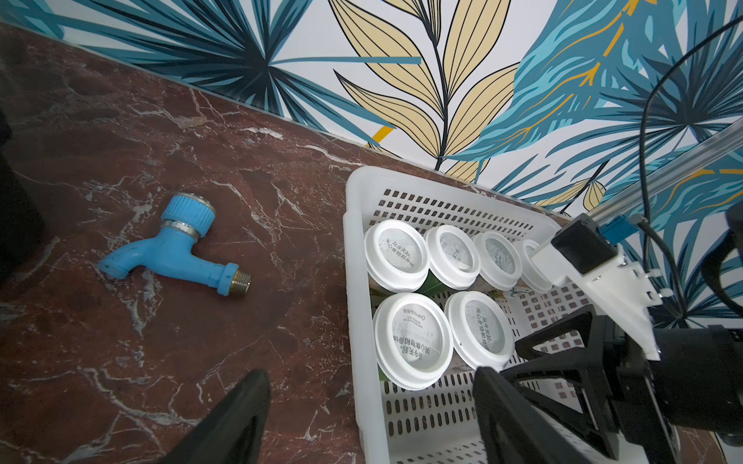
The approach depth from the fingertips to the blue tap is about 0.12 meters.
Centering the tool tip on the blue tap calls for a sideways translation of 0.17 meters left.
